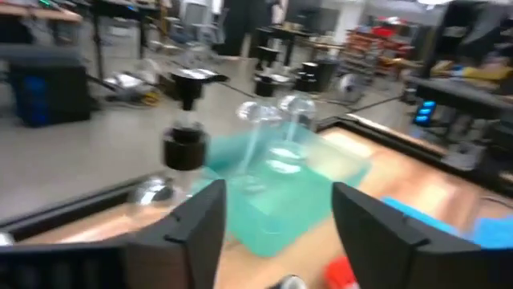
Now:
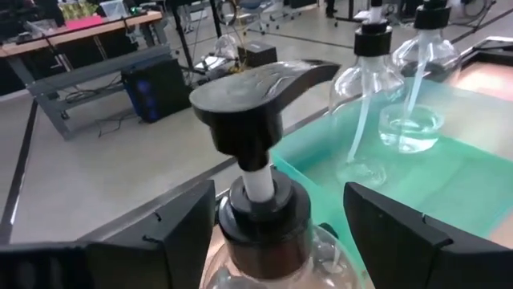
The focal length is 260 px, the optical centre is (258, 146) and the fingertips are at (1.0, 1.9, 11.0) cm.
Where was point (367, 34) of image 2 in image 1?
[263, 82]
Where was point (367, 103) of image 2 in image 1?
[257, 127]
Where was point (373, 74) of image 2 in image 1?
[263, 107]
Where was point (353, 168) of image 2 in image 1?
[241, 177]
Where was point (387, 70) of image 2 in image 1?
[272, 107]
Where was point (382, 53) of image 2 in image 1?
[270, 96]
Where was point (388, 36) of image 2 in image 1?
[275, 87]
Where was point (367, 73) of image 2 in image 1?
[260, 107]
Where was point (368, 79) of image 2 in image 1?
[260, 110]
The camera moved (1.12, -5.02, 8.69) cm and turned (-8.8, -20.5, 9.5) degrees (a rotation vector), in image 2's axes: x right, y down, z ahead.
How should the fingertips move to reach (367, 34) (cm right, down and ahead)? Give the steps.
In image 1: (263, 82)
Lens distortion: small, but the parallax is too slight for a reliable depth
Estimated depth ≈ 23.1 cm
Right of the camera = (x − centre x) × depth / focal length = (367 − 258) × 23.1 / 260 = 9.7 cm
Down from the camera = (y − centre y) × depth / focal length = (34 − 146) × 23.1 / 260 = -10.0 cm
Offset = (right, down, depth) − fingertips = (9.7, -10.0, 23.1) − (1.0, 1.9, 11.0) = (8.7, -11.9, 12.1) cm
Between the fingers? no
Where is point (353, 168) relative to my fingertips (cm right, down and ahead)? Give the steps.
In image 1: (241, 177)
Lens distortion: small
Without the rotation = (241, 177) rotated by (8.8, 20.5, -9.5) degrees = (338, 132)
Parallax in y = 132 − 168 = -36 px
Pixels from centre = 132 − 146 = -14 px
Depth = (focal length × move down − pixels from centre × move ahead) / parallax = (260 × (-5.02) − (-14) × 8.69) / (-36) = (-1305.2 − (-121.66)) / (-36) = -1183.54 / (-36) = 32.9 cm
Right of the camera = (x − centre x) × depth / focal length = (353 − 258) × 32.9 / 260 = 12.0 cm
Down from the camera = (y − centre y) × depth / focal length = (168 − 146) × 32.9 / 260 = 2.8 cm
Offset = (right, down, depth) − fingertips = (12.0, 2.8, 32.9) − (1.0, 1.9, 11.0) = (11.0, 0.9, 21.9) cm
Between the fingers? no
